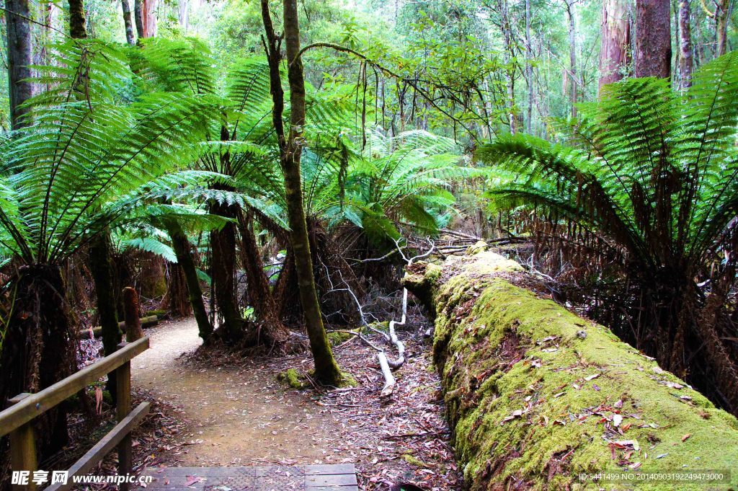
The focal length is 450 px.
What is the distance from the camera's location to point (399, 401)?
3900 millimetres

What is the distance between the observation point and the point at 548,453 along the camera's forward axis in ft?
5.74

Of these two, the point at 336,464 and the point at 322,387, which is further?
the point at 322,387

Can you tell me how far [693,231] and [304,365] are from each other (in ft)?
12.0

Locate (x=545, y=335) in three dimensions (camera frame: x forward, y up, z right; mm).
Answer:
(2467, -497, 972)

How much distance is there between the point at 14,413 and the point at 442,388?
2792mm

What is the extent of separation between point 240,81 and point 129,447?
149 inches

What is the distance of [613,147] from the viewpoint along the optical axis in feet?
10.6

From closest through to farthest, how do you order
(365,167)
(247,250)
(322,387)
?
(322,387), (247,250), (365,167)

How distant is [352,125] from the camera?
5.54 metres

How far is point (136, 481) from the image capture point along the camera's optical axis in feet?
8.89

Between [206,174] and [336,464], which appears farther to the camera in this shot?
[206,174]

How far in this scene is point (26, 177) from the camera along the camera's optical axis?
9.72 ft

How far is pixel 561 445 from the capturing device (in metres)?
1.72

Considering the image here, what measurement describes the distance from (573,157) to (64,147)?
11.5ft

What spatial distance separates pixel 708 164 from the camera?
305cm

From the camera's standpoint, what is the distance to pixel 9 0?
4.46 meters

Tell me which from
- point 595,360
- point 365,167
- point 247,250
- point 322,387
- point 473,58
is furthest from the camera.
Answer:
point 365,167

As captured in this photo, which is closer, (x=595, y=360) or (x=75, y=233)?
(x=595, y=360)

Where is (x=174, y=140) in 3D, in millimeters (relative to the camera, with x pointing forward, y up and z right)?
(3395, 793, -1479)

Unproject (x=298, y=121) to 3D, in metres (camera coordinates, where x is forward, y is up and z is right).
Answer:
(3.77, 1.04, -0.59)

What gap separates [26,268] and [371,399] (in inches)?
109

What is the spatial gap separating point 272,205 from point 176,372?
2110 mm
